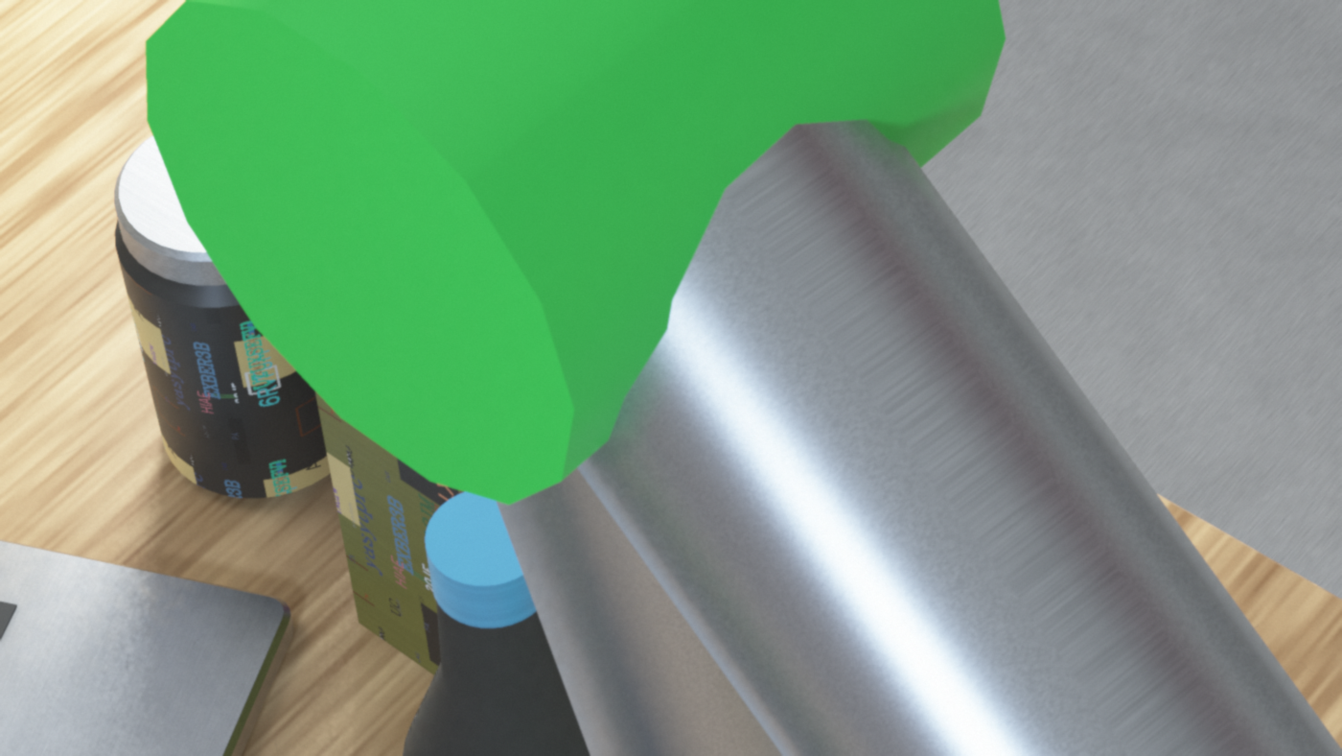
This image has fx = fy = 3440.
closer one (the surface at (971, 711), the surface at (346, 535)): The surface at (971, 711).
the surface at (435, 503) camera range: 101 cm.
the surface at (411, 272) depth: 54 cm.
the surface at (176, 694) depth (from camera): 107 cm.
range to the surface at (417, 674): 109 cm.
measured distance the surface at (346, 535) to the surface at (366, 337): 50 cm.
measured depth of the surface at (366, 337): 57 cm.
